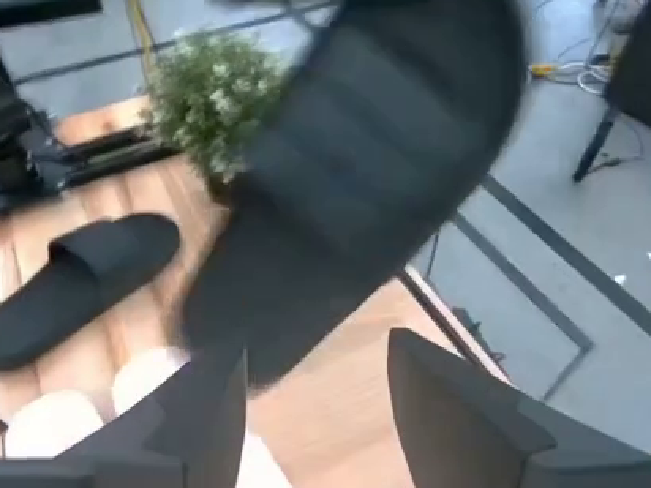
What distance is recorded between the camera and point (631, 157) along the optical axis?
237.7cm

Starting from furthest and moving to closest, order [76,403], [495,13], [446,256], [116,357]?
[446,256]
[116,357]
[76,403]
[495,13]

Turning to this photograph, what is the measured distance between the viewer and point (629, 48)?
250.8 cm

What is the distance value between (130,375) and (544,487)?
0.420m

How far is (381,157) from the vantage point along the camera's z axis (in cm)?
23.0

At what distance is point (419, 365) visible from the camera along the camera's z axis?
88 mm

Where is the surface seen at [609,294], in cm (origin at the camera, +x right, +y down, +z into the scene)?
(96.7, 17.5, 184.5)

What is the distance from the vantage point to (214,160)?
1.785ft

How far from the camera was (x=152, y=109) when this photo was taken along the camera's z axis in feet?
1.782

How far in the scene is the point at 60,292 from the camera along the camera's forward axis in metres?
0.536

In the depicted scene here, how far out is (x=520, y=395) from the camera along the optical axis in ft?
0.251

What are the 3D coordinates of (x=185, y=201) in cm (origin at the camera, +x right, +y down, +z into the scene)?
(-19.1, -5.8, 68.2)

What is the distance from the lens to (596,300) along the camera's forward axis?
1826mm

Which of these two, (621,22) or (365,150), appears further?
(621,22)

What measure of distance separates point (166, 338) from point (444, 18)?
0.432m

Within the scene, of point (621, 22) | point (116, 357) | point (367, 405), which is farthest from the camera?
point (621, 22)

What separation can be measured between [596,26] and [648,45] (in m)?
0.881

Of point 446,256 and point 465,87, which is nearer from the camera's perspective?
point 465,87

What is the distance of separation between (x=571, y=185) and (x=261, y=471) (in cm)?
220.2

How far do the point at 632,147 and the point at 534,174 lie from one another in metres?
0.523

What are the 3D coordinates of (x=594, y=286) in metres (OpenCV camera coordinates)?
(0.930, 0.150, 1.865)

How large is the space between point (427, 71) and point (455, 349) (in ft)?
1.098
